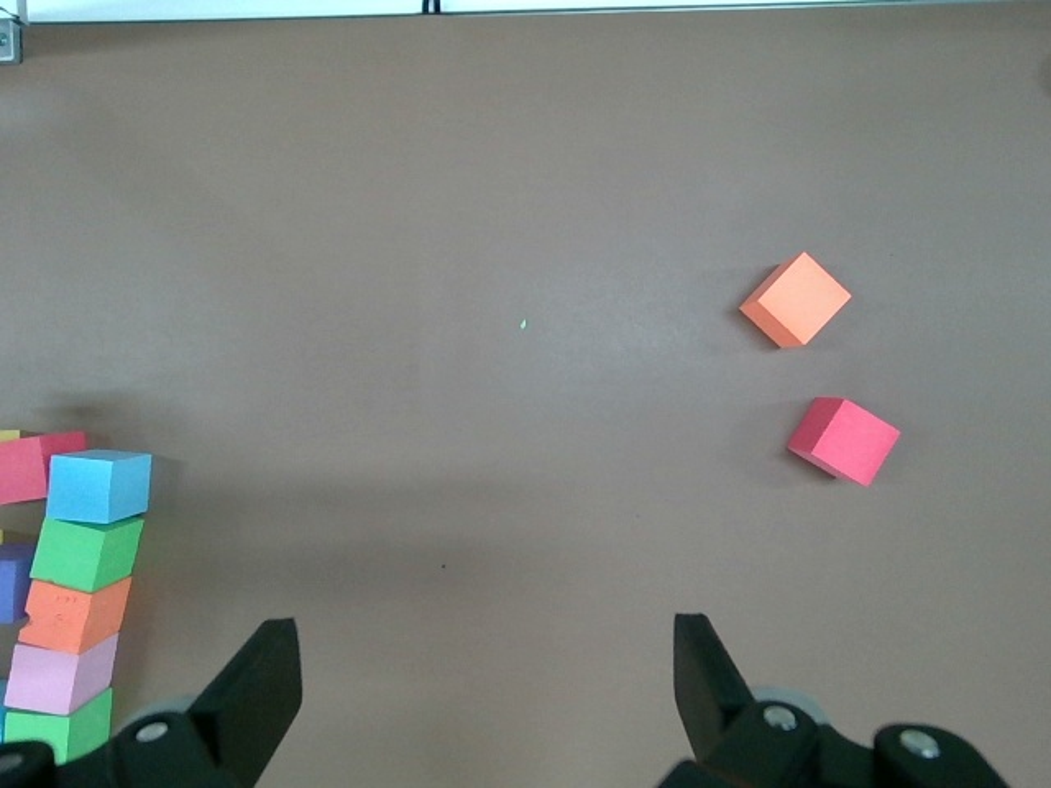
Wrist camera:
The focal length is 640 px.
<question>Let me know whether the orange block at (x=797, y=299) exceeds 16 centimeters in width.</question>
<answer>no</answer>
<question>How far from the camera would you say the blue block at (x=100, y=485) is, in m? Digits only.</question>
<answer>0.588</answer>
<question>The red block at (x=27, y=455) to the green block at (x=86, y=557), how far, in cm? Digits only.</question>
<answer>10.7</answer>
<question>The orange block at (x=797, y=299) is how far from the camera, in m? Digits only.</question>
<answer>0.577</answer>
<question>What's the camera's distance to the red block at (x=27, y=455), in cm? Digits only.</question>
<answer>57.5</answer>
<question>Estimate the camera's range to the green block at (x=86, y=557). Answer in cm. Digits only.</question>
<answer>58.5</answer>
